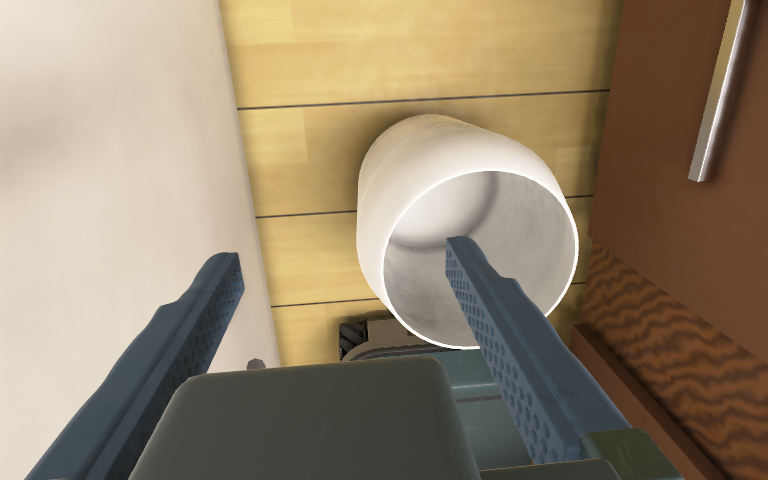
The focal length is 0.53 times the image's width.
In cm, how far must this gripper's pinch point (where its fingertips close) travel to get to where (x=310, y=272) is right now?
88.1

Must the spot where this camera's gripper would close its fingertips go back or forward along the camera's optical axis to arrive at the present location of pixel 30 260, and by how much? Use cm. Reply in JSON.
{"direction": "forward", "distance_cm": 13.3}

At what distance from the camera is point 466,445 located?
0.127ft

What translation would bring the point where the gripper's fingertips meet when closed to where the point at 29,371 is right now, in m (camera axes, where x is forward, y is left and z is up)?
(0.125, 0.232, -0.083)

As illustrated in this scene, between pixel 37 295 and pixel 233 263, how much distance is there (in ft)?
0.82

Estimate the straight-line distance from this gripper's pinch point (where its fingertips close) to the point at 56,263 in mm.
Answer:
287

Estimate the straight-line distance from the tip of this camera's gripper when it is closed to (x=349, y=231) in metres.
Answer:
0.83

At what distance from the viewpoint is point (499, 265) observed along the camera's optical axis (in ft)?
2.75

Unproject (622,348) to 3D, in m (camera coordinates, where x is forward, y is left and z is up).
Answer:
(0.880, -0.501, -0.228)

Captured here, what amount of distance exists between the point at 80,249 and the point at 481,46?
2.608 ft

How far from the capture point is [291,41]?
2.726ft

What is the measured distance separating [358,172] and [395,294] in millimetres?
319

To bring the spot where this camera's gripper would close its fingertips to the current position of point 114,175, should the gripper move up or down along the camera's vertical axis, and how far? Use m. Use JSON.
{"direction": "up", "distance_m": 0.073}

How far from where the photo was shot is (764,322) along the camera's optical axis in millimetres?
520

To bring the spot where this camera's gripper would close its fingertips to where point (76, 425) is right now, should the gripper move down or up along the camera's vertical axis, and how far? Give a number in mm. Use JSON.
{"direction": "down", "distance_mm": 28}

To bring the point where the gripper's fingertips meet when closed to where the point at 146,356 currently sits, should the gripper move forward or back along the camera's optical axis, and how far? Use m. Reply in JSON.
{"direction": "back", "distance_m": 0.065}

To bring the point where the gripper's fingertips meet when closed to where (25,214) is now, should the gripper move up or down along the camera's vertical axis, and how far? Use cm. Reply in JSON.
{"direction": "up", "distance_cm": 2.7}

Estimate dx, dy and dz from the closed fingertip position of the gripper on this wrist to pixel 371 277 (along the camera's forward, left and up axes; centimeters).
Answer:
(45.8, 0.3, -4.7)

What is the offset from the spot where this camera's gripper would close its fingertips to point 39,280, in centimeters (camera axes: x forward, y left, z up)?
(14.0, 23.7, -2.0)

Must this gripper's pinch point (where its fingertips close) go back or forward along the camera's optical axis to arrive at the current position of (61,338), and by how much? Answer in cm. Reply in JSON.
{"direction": "forward", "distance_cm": 15.8}
